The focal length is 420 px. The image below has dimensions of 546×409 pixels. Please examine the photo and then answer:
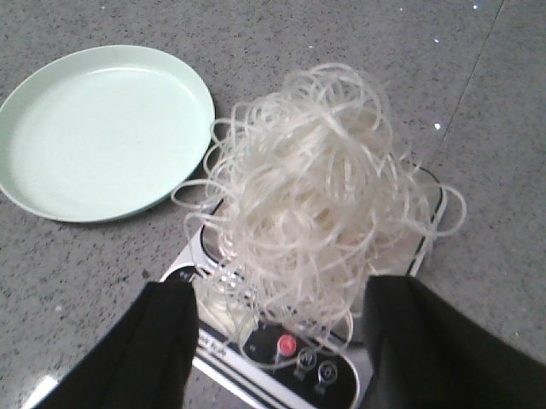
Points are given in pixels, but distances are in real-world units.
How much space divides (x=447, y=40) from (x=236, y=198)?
329mm

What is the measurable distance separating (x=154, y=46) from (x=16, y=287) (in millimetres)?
262

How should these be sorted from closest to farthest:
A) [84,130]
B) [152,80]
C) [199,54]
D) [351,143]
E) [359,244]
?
[351,143], [359,244], [84,130], [152,80], [199,54]

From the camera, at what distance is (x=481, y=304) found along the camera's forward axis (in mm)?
305

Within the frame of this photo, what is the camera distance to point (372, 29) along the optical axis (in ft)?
1.490

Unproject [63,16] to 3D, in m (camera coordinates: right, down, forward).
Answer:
(-0.222, -0.191, 0.454)

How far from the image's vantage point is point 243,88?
406mm

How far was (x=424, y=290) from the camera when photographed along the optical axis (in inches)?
4.23

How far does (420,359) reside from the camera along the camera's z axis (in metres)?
0.089

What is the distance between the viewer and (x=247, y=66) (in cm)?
42.1

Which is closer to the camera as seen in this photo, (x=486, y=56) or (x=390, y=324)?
(x=390, y=324)

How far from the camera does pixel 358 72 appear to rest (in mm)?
419

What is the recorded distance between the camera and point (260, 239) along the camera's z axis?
24.6 cm

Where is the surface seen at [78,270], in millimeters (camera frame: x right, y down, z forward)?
(-141, 56, 311)

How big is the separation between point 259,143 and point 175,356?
0.548 ft

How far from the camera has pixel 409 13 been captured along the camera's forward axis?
46.9 cm

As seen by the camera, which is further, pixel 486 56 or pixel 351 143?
pixel 486 56

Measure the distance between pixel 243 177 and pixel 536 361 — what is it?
0.613 feet

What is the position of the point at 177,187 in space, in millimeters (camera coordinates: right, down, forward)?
(-72, -6, 326)

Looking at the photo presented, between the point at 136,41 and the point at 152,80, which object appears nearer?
the point at 152,80

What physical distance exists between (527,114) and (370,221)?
0.803 feet

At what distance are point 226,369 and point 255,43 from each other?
12.62 inches

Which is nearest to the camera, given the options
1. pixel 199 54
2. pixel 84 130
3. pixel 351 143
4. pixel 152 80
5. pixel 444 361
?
pixel 444 361
